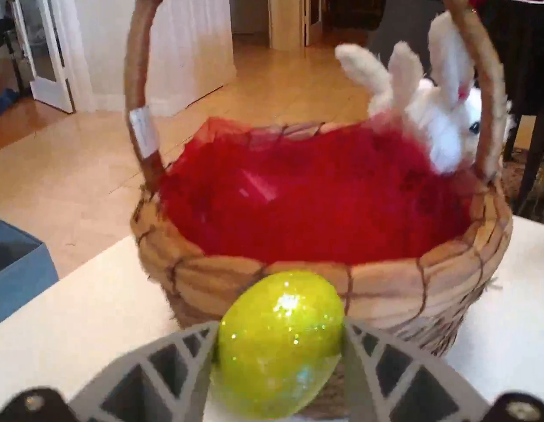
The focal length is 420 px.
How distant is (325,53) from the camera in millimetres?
4523

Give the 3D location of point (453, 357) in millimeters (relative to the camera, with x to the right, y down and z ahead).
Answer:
(134, 108, 298)

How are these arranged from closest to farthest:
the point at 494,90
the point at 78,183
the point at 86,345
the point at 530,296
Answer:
the point at 494,90
the point at 86,345
the point at 530,296
the point at 78,183

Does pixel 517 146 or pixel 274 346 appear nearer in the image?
pixel 274 346

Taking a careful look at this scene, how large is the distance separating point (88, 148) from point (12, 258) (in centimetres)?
141.3

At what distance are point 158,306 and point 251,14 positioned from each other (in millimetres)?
4532

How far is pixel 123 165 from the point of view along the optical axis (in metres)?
2.411

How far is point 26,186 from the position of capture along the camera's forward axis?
7.325ft

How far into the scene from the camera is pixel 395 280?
18.8 centimetres

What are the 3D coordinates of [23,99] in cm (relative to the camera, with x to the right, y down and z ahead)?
(-228.9, -102.7, 368.8)

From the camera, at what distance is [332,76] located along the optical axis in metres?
3.809

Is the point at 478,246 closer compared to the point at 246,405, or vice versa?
the point at 246,405

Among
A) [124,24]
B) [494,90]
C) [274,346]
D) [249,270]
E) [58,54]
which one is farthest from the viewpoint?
[58,54]

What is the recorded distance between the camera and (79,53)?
10.100ft

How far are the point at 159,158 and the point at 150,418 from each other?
0.202 metres

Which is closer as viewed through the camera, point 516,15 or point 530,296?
point 530,296

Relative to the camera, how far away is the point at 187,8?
3038 mm

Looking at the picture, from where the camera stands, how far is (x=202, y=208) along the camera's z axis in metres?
0.286

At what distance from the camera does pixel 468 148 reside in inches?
10.58

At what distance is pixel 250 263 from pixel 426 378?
0.123 m

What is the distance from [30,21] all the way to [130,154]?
1817 mm

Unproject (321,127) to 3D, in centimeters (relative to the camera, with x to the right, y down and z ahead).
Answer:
(4.2, -7.1, 35.4)

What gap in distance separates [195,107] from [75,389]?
3061 millimetres
